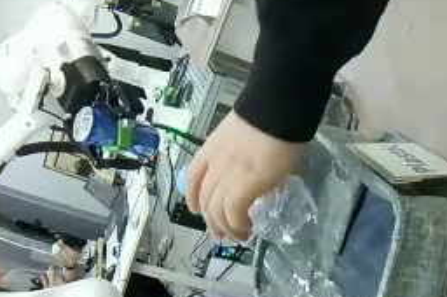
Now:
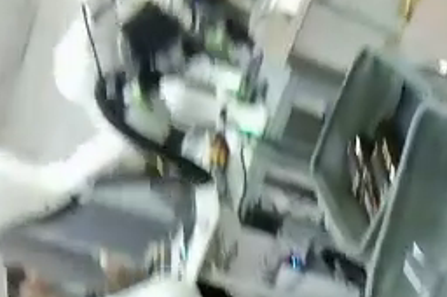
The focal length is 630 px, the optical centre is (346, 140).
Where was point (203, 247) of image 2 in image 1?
[135, 241]
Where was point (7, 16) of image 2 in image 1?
out of view
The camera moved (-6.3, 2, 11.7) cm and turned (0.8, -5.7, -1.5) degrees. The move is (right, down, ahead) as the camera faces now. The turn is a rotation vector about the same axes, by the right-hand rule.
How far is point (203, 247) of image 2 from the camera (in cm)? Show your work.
In image 1: (135, 241)
Lens distortion: too large to triangulate
Depth by eye ≈ 260.7 cm
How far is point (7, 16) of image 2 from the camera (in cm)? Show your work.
In image 1: out of view, so can't triangulate
Depth by eye ≈ 444.6 cm
